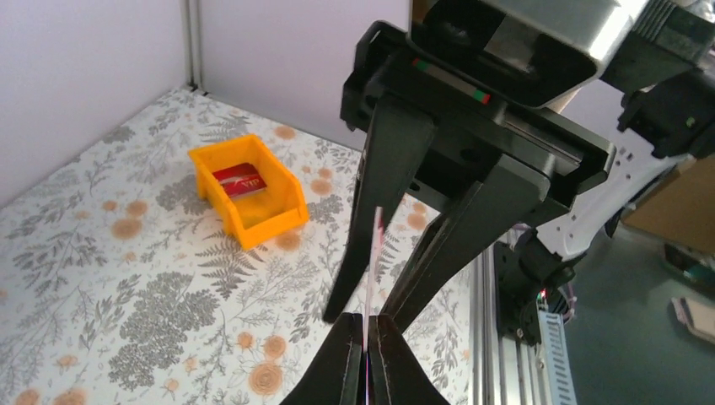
Roughly how far is point <573, 133> from the brown cardboard box @ <679, 207> in the actual scene (millimeters)? No need to be exact.
Answer: 913 mm
Depth to the bare floor @ <641, 278>, please. (Unit: millimeters) No need to be exact.
Answer: 742 mm
How far from point <342, 347> is the bare floor @ <641, 278> (millimeters)? No need to be exact.
Answer: 898 mm
